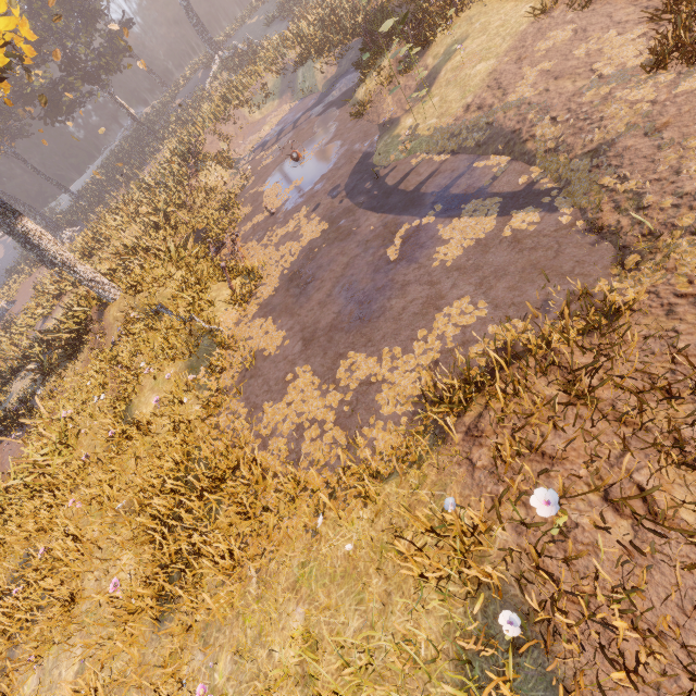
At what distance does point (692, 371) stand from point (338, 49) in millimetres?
24604

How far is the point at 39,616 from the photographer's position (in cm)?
663

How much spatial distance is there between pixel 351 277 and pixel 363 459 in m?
4.46

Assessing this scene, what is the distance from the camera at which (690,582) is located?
2.50 metres

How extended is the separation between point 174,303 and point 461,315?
29.9 ft

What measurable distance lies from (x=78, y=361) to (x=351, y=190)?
13.1 m

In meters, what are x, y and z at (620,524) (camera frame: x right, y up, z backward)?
(2.22, -1.44, -2.83)

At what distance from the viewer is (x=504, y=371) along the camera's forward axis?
4547mm

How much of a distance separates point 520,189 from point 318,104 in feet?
56.2

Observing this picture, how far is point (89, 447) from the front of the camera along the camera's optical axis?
9586 mm

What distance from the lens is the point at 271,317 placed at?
897 centimetres

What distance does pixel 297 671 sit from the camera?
11.9 feet

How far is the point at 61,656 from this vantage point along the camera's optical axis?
613cm

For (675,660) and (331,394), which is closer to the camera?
(675,660)

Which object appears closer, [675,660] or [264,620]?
[675,660]

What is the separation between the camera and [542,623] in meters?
2.64

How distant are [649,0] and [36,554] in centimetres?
1757

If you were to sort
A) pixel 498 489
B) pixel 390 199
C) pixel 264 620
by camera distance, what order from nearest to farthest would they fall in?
pixel 498 489, pixel 264 620, pixel 390 199

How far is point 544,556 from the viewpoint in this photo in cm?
287

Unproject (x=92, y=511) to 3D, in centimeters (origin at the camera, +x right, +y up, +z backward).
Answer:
(-571, -367, -779)

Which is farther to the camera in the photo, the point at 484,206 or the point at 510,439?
the point at 484,206

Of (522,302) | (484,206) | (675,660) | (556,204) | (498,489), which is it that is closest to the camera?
(675,660)

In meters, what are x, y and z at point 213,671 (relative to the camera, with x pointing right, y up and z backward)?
(-1.66, -4.01, -4.31)
